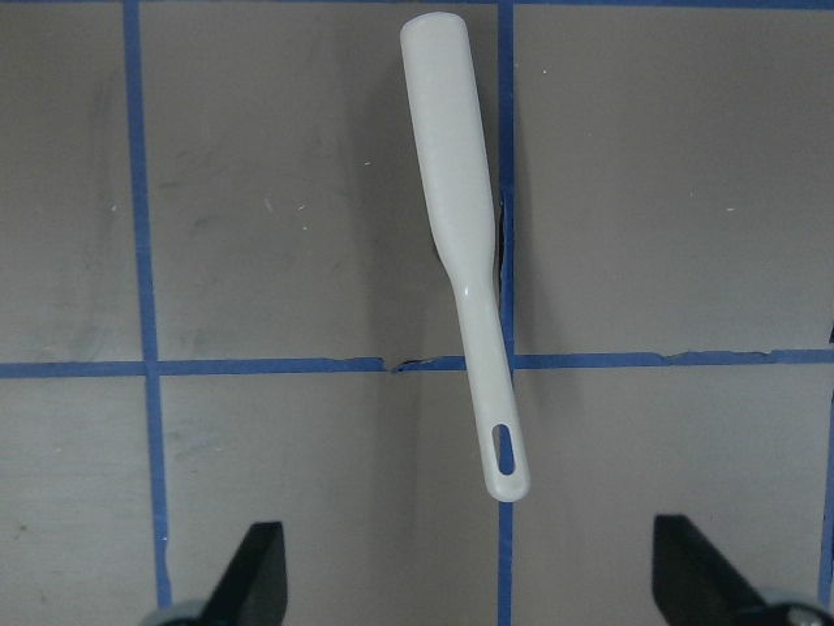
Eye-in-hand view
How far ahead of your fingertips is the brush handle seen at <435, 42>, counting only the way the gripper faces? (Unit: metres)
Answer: about 0.20 m
